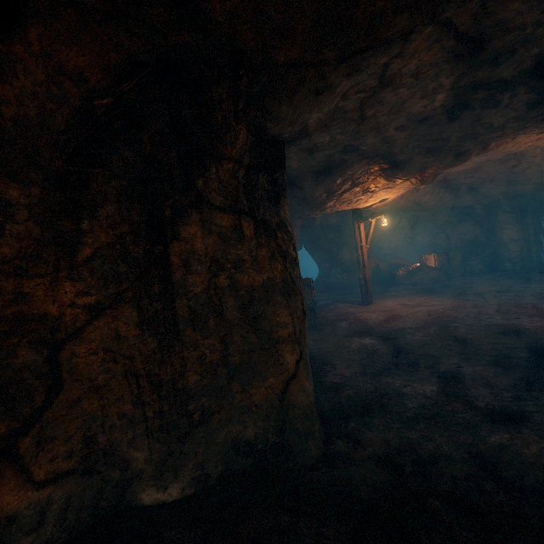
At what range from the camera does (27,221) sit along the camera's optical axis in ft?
7.15

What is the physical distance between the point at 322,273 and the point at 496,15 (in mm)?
18788

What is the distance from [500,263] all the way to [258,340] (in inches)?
894

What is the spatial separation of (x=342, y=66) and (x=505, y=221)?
22.6 meters

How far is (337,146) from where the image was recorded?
21.8 ft

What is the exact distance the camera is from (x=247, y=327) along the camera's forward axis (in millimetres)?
3631

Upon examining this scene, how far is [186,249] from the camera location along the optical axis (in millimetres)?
3189

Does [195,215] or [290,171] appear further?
[290,171]

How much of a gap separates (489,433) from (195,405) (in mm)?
3704

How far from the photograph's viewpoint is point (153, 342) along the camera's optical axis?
309 cm

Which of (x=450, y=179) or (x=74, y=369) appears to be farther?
(x=450, y=179)

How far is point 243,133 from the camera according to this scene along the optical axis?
327 cm

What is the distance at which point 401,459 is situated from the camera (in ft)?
10.6

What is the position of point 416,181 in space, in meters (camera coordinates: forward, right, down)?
(9.23, 4.92, -3.07)

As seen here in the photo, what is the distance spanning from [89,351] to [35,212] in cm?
135

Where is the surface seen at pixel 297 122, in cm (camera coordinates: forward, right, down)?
(385, 35, -211)

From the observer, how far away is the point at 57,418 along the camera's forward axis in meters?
2.54

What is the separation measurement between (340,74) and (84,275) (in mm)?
3412

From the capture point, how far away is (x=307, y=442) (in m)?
3.50

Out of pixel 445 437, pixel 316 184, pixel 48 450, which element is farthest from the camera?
pixel 316 184

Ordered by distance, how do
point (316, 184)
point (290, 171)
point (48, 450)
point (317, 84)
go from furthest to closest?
point (316, 184)
point (290, 171)
point (317, 84)
point (48, 450)

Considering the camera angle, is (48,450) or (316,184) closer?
(48,450)

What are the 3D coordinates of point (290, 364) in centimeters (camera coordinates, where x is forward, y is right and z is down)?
(381, 26, 129)
